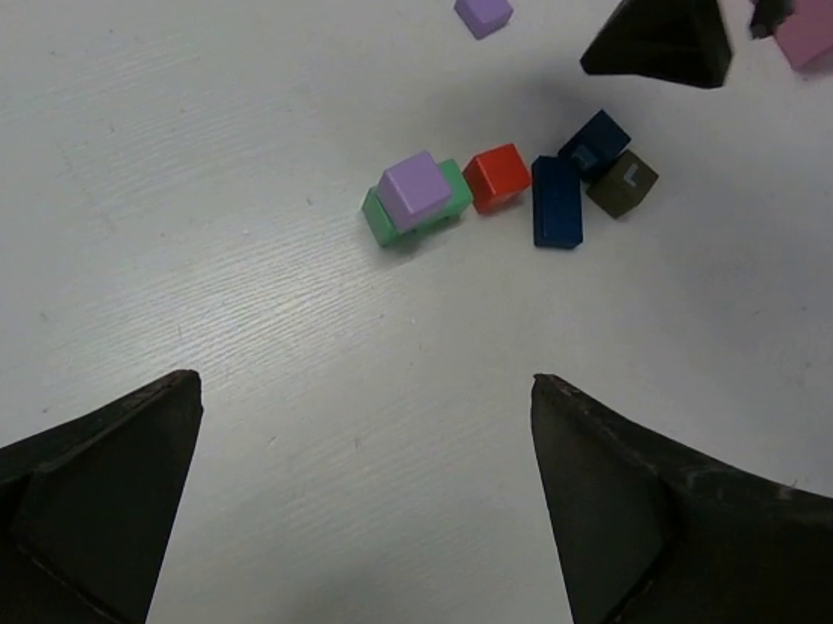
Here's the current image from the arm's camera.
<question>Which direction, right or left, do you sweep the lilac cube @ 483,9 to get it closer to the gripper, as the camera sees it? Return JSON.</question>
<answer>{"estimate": "left"}</answer>
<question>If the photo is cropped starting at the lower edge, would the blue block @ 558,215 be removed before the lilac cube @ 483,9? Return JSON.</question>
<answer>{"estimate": "yes"}</answer>
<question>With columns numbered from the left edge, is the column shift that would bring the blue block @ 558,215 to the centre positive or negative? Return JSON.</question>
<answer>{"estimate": "negative"}</answer>
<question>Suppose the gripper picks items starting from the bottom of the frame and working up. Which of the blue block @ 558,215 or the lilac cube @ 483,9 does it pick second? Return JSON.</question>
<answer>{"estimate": "the lilac cube"}</answer>
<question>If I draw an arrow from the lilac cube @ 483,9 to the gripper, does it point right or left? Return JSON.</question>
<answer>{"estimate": "left"}</answer>
